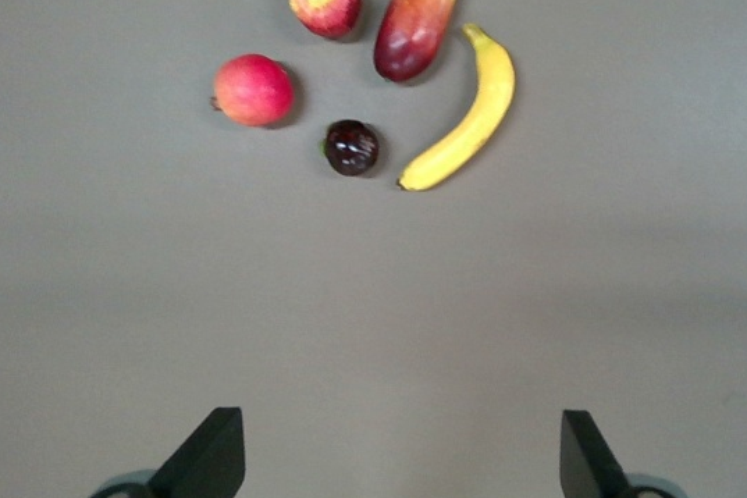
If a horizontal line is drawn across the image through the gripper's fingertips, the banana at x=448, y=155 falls above it.
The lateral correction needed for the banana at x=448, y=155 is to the right.
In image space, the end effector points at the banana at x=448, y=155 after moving up.
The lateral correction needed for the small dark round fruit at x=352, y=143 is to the left.
